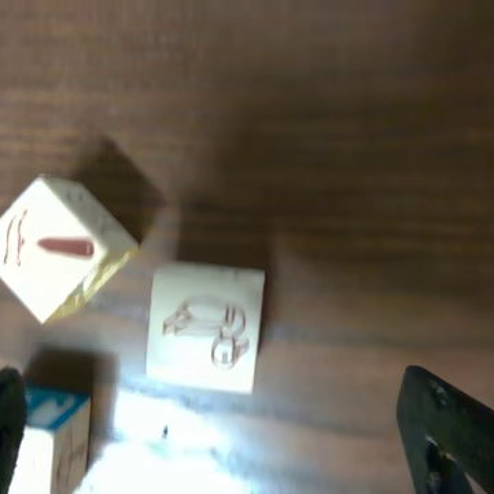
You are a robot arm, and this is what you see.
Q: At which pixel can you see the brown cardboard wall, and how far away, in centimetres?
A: I don't see a brown cardboard wall.
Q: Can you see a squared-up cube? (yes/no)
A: yes
